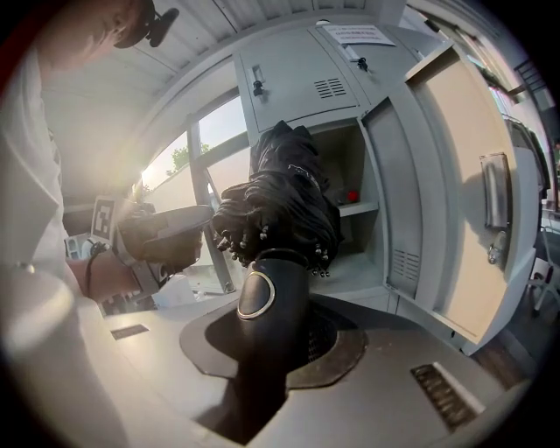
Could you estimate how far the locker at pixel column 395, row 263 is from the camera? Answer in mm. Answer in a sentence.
I'd estimate 248mm.
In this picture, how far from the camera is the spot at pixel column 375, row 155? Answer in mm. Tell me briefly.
Roughly 239mm from the viewpoint.
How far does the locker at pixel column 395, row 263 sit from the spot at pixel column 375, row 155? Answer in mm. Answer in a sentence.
I'd say 258mm.
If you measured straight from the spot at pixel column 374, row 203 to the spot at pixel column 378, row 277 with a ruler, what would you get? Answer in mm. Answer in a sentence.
It's about 217mm.
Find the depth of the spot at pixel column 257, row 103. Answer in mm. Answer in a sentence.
The depth is 291mm.
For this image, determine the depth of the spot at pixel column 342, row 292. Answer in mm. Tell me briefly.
315mm.
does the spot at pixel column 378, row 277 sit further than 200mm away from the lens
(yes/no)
Yes.
